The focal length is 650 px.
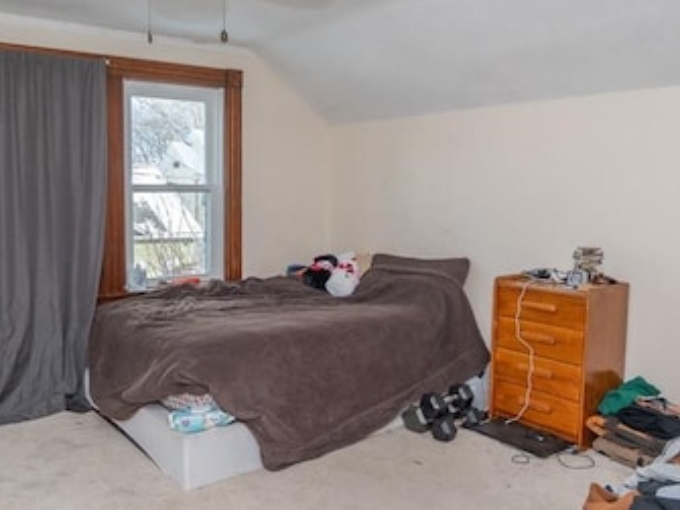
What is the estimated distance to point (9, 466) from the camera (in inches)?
115

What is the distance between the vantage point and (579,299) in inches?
129

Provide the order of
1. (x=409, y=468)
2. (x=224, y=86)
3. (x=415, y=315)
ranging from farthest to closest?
(x=224, y=86)
(x=415, y=315)
(x=409, y=468)

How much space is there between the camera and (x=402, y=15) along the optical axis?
3561 millimetres

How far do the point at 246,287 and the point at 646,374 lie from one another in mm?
2292

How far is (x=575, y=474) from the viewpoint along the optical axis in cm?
309

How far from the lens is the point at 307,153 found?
5.08 metres

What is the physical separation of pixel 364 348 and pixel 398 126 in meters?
1.92

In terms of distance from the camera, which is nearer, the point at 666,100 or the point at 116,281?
the point at 666,100

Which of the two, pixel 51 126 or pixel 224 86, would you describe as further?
pixel 224 86

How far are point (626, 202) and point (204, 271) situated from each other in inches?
106

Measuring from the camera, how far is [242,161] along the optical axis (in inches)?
183

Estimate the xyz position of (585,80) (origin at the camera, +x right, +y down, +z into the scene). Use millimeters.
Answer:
(1264, -916, 3576)

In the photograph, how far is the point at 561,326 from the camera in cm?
338

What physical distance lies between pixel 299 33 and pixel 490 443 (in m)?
2.62

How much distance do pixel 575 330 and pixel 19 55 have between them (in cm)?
328

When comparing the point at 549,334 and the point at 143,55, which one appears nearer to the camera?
the point at 549,334

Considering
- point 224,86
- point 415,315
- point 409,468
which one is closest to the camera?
point 409,468

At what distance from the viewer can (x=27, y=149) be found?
353 centimetres

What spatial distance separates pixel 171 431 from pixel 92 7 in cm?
232

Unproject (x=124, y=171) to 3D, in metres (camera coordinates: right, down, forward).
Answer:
(-1.39, -0.54, 4.07)

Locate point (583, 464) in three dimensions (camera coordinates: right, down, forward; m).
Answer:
(1.11, 0.96, 3.20)

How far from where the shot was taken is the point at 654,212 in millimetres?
3445
